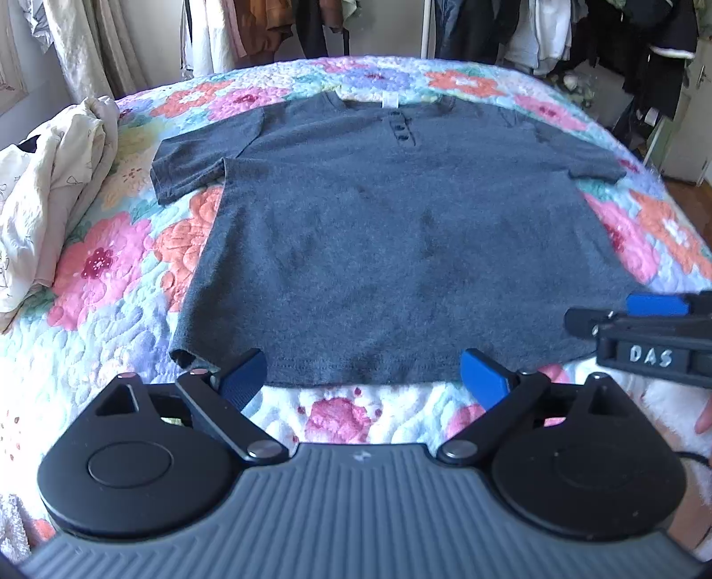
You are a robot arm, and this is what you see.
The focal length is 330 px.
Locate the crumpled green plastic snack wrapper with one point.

The camera can't see the crumpled green plastic snack wrapper from here.

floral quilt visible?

yes

